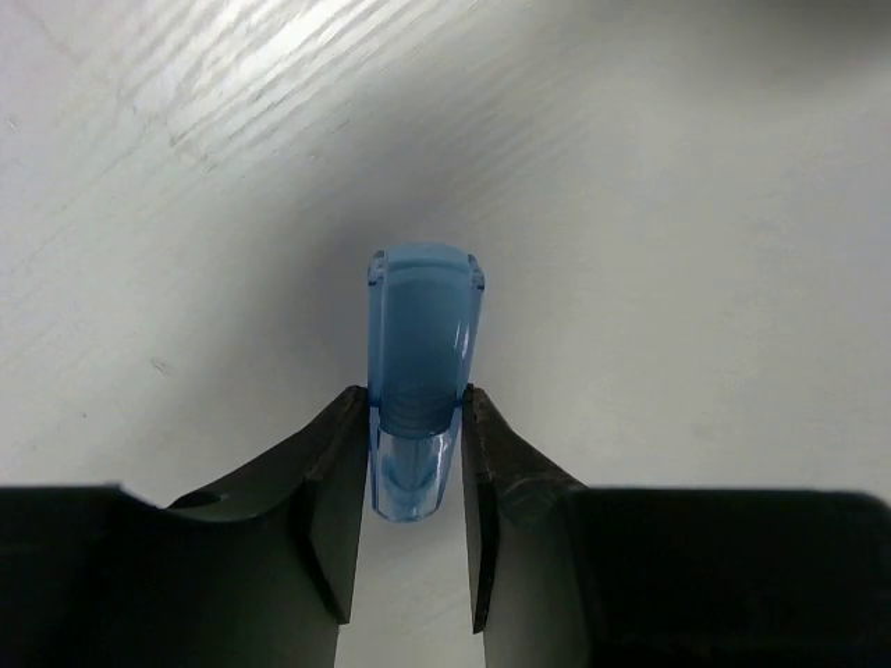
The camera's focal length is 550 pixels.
* **width of the blue pen:** 2.5 cm.
* **the blue pen z distance from camera:** 12.3 cm.
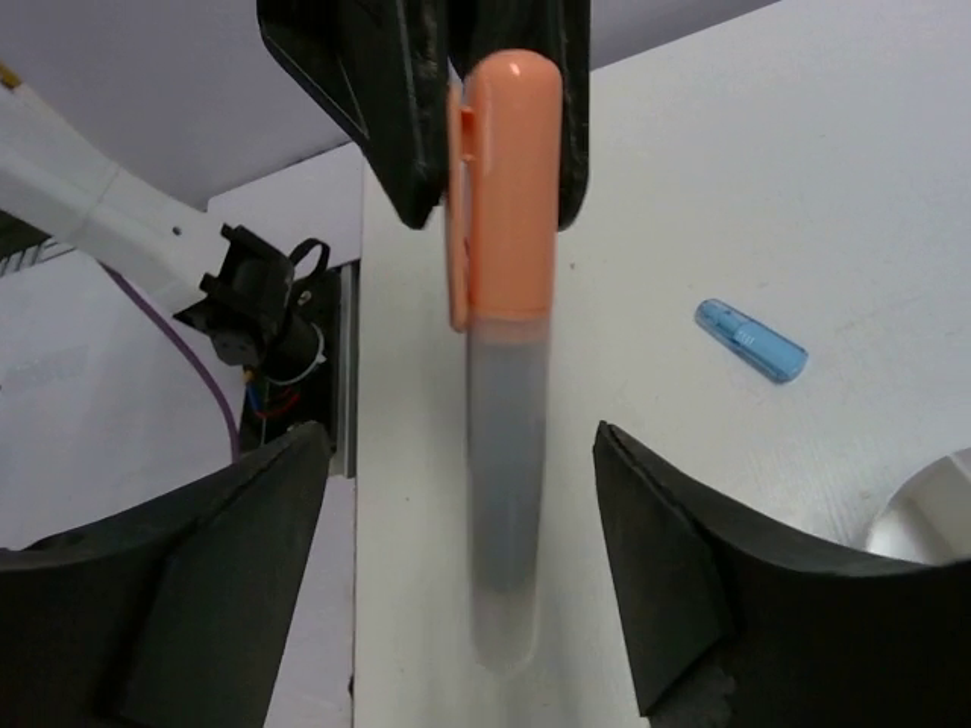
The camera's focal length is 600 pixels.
* **the blue pen z distance from camera:** 40.9 cm.
